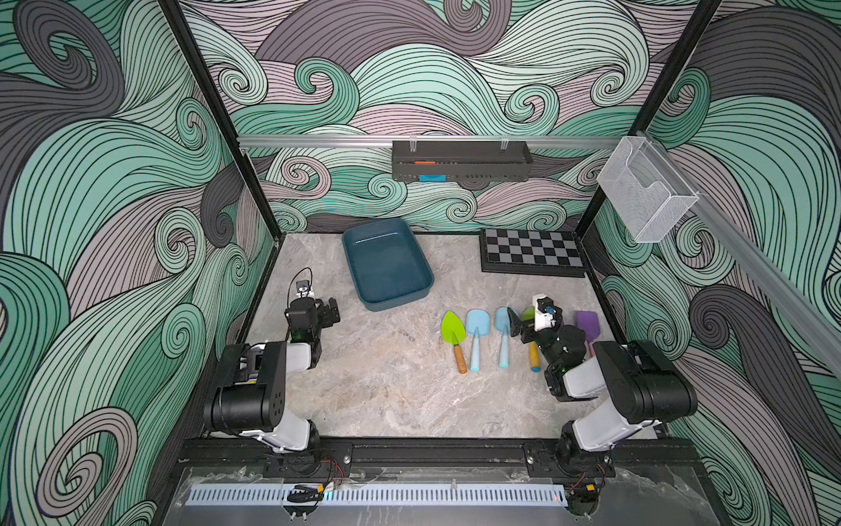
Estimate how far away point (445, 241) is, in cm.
122.0
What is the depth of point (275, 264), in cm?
114.0
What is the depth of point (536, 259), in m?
1.100
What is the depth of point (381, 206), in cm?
117.7
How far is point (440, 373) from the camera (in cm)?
88.6
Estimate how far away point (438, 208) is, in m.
1.203
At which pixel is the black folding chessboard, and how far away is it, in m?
(525, 252), 1.125 m
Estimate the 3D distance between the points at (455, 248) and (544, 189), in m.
0.376
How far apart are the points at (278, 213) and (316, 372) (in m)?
0.633
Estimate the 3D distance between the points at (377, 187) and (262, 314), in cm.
57.1
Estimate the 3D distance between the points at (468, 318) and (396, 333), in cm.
22.7
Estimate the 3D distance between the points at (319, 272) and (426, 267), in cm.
38.2
